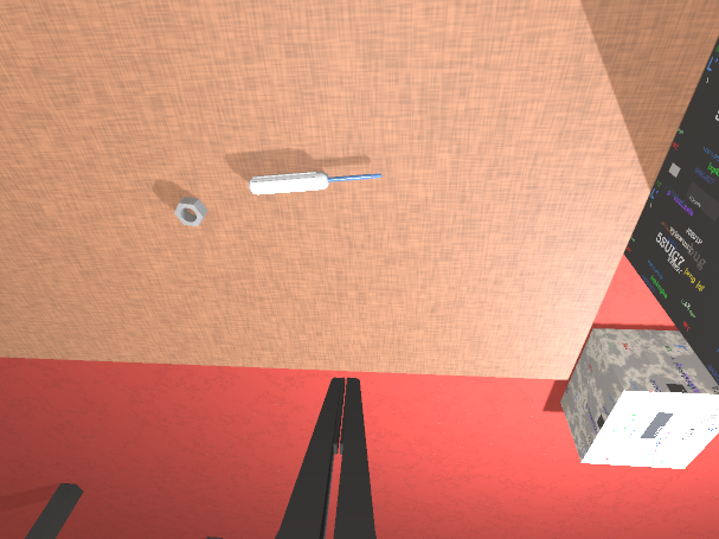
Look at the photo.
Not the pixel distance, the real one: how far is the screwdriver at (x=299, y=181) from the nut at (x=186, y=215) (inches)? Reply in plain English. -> The vector from the screwdriver at (x=299, y=181) to the nut at (x=186, y=215) has a length of 5 inches.
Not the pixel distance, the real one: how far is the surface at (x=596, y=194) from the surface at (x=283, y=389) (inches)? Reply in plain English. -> The vector from the surface at (x=596, y=194) to the surface at (x=283, y=389) has a length of 60 inches.
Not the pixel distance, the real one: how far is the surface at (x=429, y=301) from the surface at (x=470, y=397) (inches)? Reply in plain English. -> The vector from the surface at (x=429, y=301) to the surface at (x=470, y=397) has a length of 50 inches.
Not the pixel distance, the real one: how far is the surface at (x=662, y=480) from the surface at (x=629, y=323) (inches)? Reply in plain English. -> The vector from the surface at (x=662, y=480) to the surface at (x=629, y=323) has a length of 45 inches.
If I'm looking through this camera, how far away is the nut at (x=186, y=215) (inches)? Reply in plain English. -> The picture puts the nut at (x=186, y=215) at a depth of 17 inches.
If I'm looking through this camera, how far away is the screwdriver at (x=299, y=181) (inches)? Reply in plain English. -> The picture puts the screwdriver at (x=299, y=181) at a depth of 15 inches.
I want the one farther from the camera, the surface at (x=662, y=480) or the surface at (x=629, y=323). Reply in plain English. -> Of the surface at (x=662, y=480) and the surface at (x=629, y=323), the camera is farther from the surface at (x=662, y=480).
